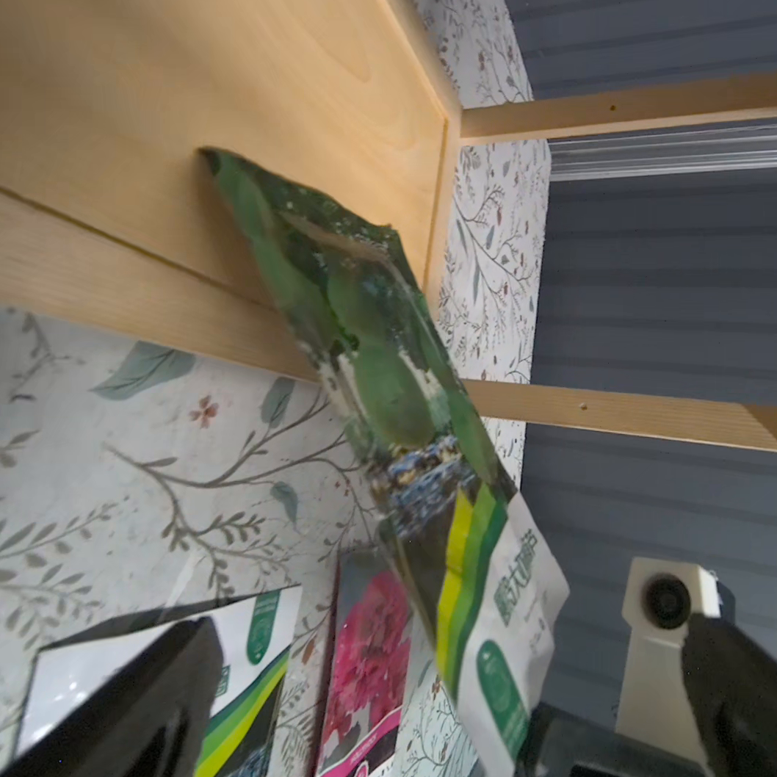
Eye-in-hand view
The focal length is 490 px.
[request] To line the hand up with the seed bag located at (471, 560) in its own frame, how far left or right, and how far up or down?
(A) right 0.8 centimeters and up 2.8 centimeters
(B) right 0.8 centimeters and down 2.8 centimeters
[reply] B
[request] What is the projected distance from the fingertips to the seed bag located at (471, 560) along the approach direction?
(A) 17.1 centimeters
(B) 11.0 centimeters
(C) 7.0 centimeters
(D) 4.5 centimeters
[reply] D
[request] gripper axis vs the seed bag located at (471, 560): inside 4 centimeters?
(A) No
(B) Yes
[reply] B
